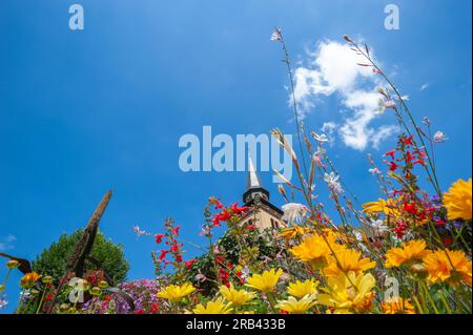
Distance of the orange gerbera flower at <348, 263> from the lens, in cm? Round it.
About 57 cm.
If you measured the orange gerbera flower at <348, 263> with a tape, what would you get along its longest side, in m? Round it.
Somewhere around 0.06 m.
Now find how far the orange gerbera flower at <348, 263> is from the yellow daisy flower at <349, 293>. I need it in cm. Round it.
Roughly 4 cm.
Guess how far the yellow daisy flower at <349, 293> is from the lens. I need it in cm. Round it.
Estimated at 56 cm.
